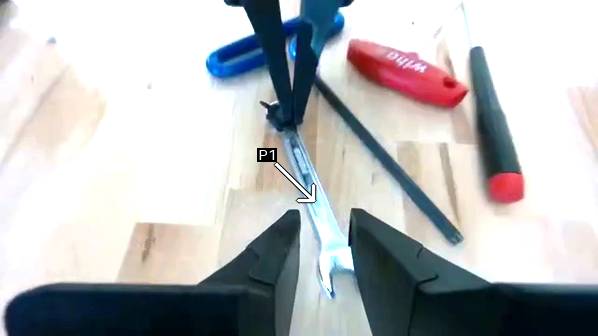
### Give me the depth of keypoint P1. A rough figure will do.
143 millimetres.

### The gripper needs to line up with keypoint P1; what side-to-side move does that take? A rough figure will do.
Left by 4 millimetres.

